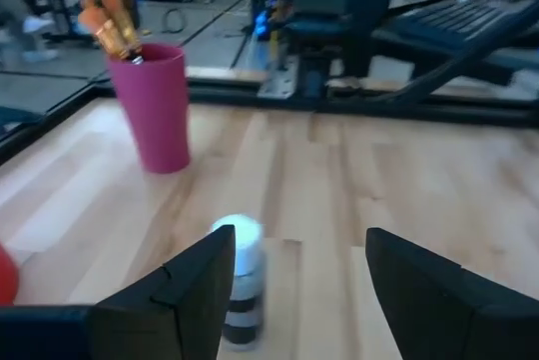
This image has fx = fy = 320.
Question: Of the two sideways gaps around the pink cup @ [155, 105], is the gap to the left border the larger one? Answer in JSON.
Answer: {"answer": "no"}

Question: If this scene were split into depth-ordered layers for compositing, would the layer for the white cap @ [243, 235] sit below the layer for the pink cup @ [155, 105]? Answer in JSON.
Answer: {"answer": "no"}

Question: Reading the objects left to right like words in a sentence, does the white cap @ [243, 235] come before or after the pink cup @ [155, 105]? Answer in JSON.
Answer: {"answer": "after"}

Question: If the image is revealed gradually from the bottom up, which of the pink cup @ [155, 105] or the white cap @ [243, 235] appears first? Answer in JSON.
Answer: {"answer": "the white cap"}

